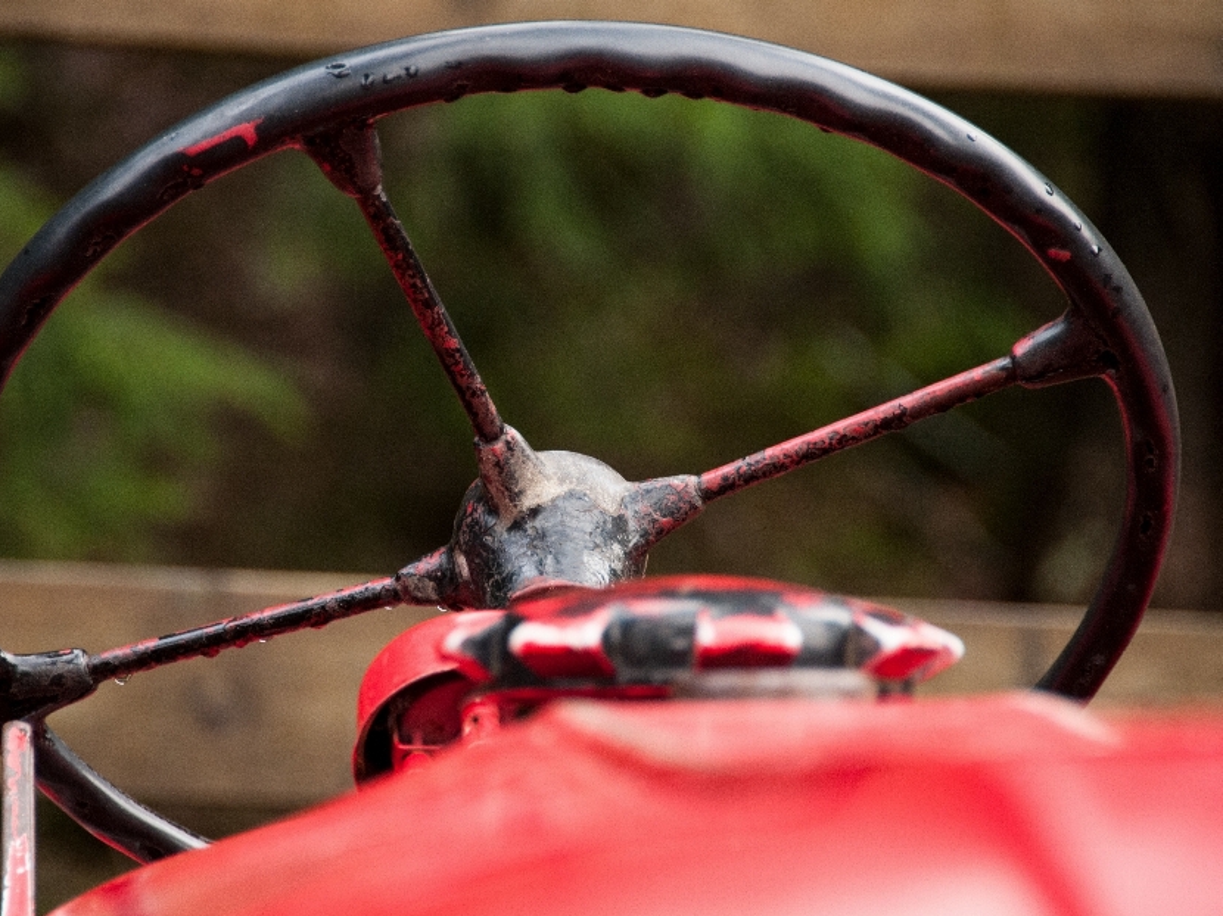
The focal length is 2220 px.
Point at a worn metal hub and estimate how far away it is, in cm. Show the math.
Location: (557, 522)
Edges: (451, 542), (702, 501)
Size in the image = sqrt((702 - 451)^2 + (542 - 501)^2) = 254 px
True size ≈ 8.3 cm
Distance = focal length * true size / size in the image = 2220 * 8.3 / 254 = 72.5 cm
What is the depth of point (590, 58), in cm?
69.0
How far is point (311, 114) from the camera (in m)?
0.689
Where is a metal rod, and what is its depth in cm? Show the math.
Location: (245, 631)
Edges: (89, 672), (398, 589)
Size in the image = sqrt((398 - 89)^2 + (672 - 589)^2) = 320 px
True size ≈ 10.8 cm
Distance = focal length * true size / size in the image = 2220 * 10.8 / 320 = 74.9 cm
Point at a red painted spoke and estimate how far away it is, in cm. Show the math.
Location: (401, 255)
Edges: (336, 128), (495, 438)
Size in the image = sqrt((495 - 336)^2 + (438 - 128)^2) = 348 px
True size ≈ 11.1 cm
Distance = focal length * true size / size in the image = 2220 * 11.1 / 348 = 70.8 cm
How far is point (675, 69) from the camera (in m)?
0.693
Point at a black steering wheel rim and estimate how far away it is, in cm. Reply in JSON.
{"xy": [472, 75], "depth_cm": 68.8}
